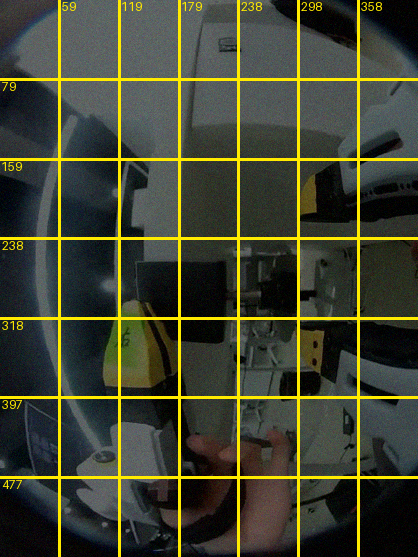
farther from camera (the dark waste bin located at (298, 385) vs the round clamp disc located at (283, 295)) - The dark waste bin
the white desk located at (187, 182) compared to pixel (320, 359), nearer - Pixel (320, 359)
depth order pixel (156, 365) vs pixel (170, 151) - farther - Pixel (170, 151)
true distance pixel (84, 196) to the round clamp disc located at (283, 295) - 3087 millimeters
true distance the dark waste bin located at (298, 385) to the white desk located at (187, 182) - 1405 millimeters
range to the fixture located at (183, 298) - 104 millimeters
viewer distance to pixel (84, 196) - 2180 millimeters
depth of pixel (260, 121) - 103 millimeters
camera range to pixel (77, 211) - 2081 millimeters
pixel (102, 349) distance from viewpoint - 2536 millimeters
